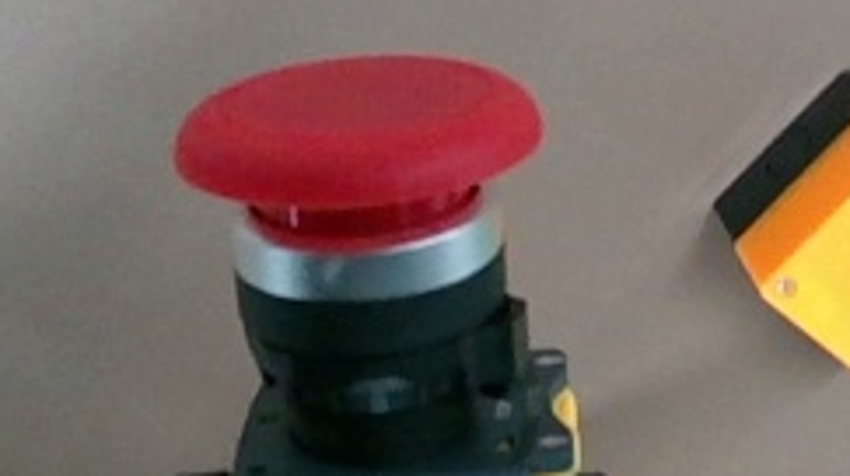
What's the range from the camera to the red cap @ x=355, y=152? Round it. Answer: 14 cm
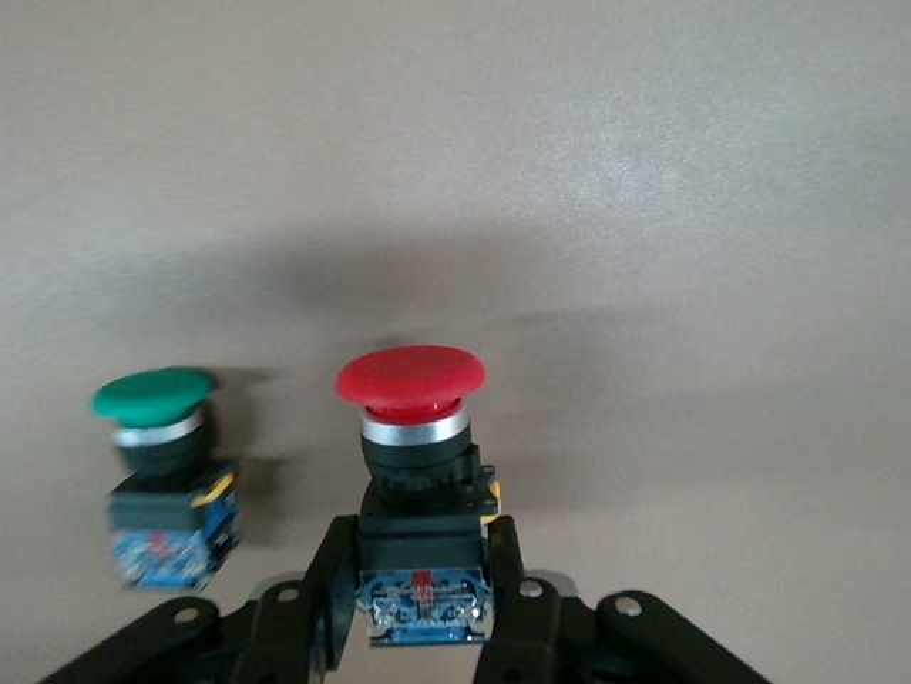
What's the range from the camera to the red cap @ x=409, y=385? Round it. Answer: 14 cm
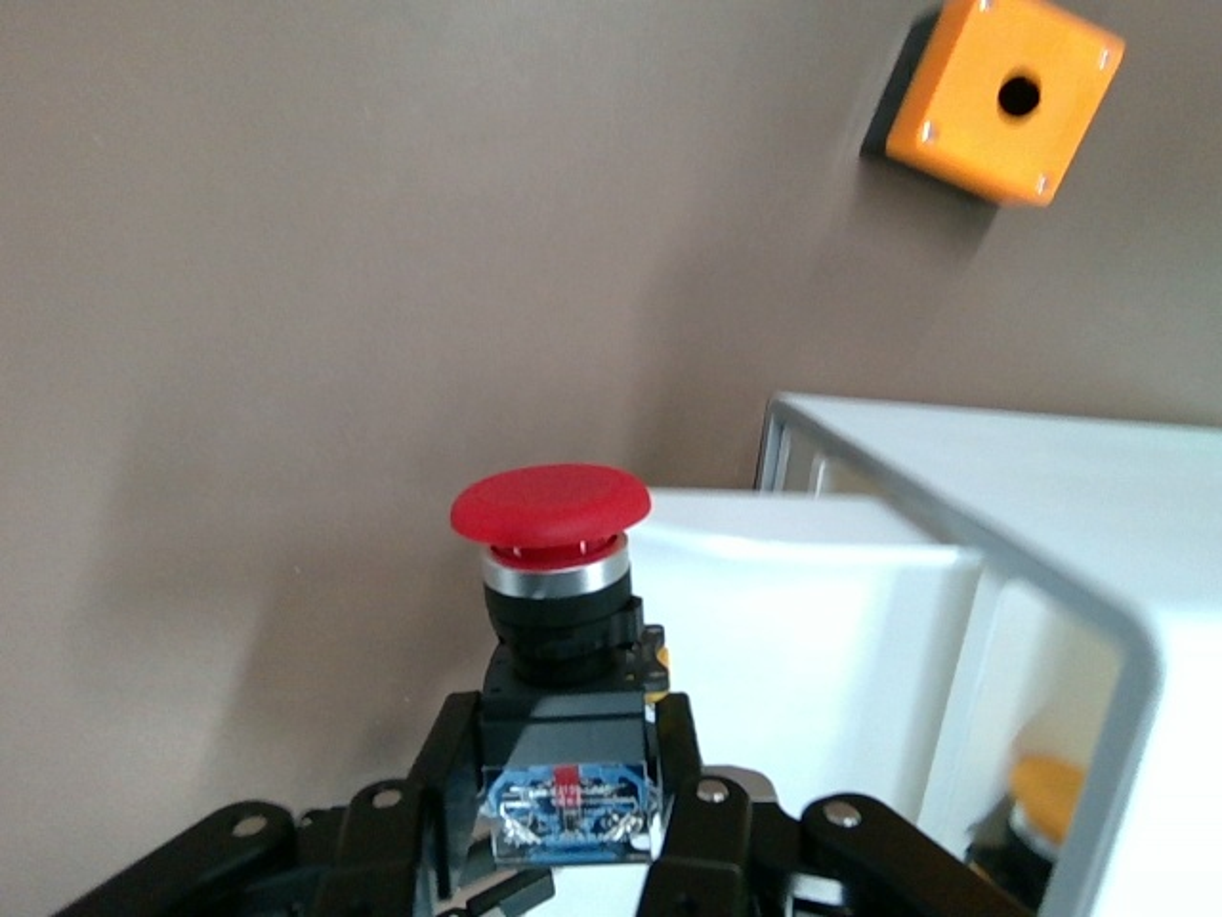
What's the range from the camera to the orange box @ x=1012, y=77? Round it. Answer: 33 cm
